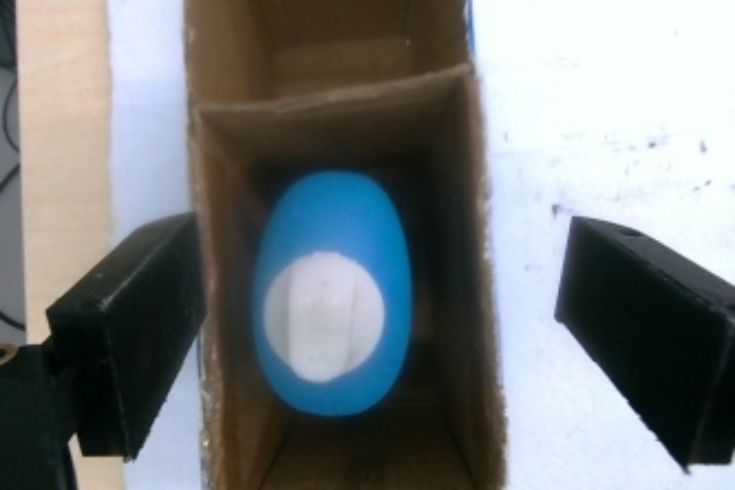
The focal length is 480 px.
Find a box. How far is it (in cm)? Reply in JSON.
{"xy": [477, 292], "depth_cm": 15.9}
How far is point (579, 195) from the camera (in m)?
0.314
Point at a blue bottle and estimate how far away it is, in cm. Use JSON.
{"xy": [334, 292], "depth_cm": 12.2}
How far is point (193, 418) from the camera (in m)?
0.327
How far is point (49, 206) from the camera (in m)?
0.373
